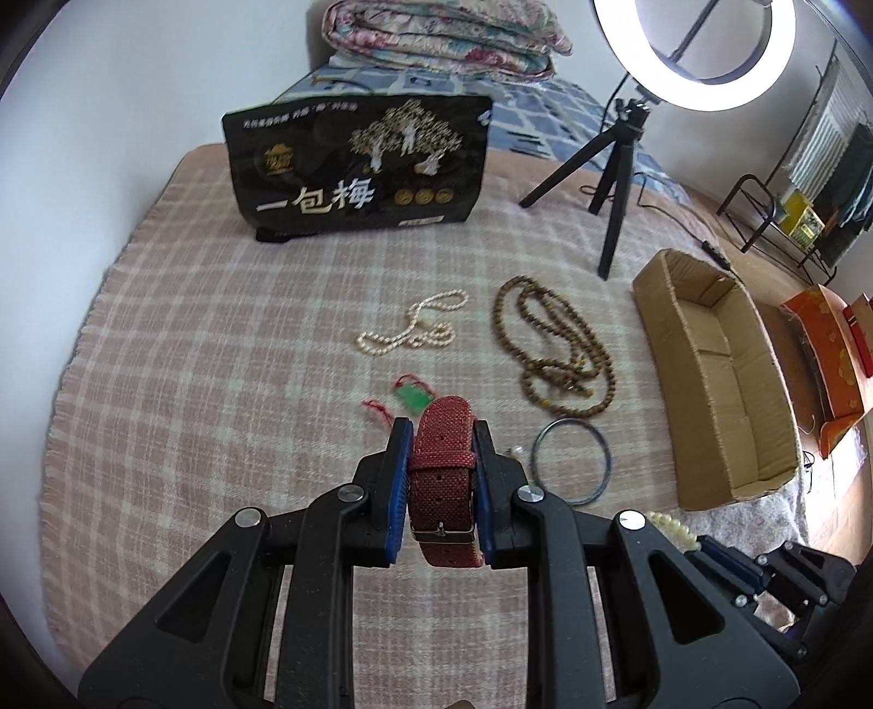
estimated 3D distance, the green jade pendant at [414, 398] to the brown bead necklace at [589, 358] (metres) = 0.16
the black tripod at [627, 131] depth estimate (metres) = 0.25
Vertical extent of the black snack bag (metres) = 0.13
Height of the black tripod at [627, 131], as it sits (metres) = 0.18
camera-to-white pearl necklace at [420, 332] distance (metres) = 0.27
